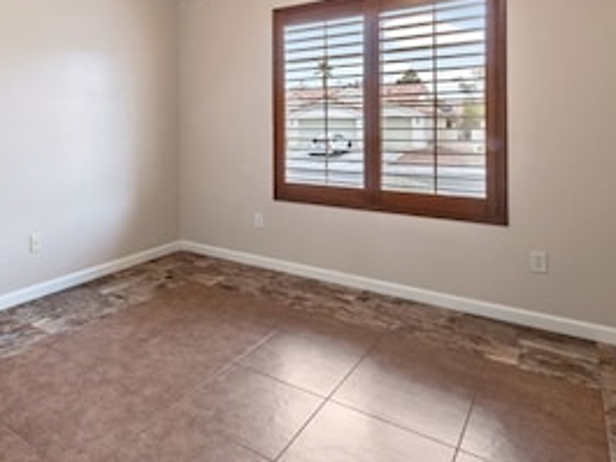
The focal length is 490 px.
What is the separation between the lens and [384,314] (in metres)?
3.61

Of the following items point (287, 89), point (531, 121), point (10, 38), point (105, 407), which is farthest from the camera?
point (287, 89)

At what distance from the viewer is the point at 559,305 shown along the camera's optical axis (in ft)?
11.6

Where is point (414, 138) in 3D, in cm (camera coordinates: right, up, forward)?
(66, 69, 365)

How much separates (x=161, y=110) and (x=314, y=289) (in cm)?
201

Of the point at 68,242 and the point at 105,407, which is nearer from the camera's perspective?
the point at 105,407

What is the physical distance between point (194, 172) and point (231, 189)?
44 cm

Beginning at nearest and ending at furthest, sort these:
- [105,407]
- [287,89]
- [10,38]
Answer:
[105,407], [10,38], [287,89]

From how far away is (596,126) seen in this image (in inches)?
128

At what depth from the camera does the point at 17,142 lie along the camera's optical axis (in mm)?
2956

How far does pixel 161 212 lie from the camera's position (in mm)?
4437

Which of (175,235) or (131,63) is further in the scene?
(175,235)

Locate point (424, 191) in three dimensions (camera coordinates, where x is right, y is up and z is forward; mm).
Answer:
(708, 329, 3726)

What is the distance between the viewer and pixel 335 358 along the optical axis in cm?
298

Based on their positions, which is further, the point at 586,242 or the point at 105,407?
the point at 586,242

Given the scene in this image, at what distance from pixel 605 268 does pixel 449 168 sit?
93 cm

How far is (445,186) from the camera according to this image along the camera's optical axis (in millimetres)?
3658

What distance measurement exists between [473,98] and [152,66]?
2.53 m

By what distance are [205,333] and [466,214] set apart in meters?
1.85

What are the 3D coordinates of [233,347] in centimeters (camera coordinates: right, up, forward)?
(-48, -62, 296)

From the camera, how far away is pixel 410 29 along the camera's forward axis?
349 cm

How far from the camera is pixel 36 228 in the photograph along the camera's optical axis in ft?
10.6

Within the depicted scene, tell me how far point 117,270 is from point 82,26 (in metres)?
2.02
